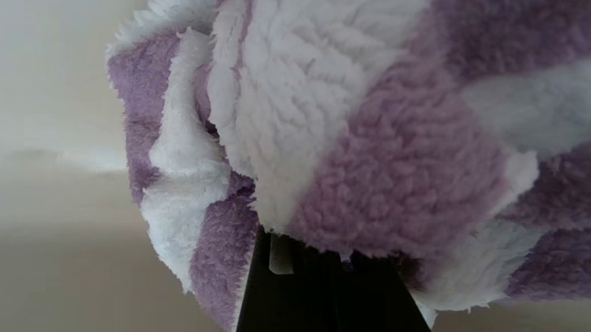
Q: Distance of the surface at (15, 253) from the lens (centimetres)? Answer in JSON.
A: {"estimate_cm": 18.4}
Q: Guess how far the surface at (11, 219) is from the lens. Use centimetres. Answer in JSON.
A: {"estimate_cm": 18.0}
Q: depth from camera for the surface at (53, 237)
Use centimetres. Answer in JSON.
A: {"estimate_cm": 18.3}
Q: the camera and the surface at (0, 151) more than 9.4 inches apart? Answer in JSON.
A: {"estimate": false}
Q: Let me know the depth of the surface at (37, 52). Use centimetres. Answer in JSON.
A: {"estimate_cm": 13.0}
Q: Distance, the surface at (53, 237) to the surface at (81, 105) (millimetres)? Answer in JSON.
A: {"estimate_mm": 85}
